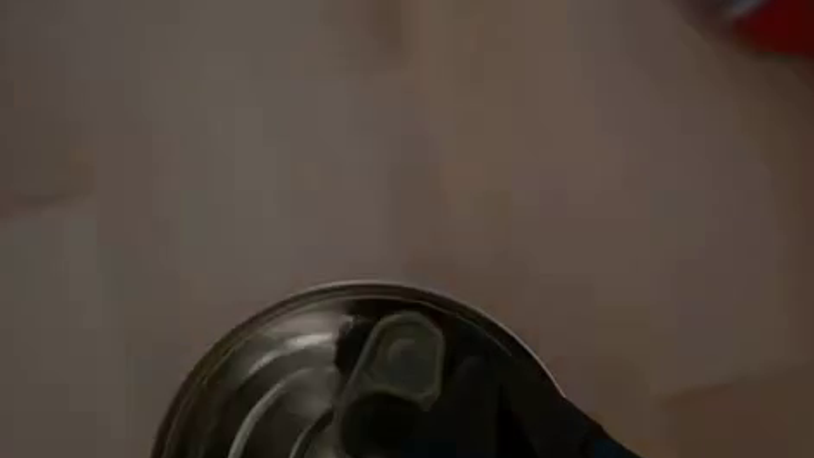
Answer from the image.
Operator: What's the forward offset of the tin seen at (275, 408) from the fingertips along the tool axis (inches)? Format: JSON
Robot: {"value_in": 1.2}
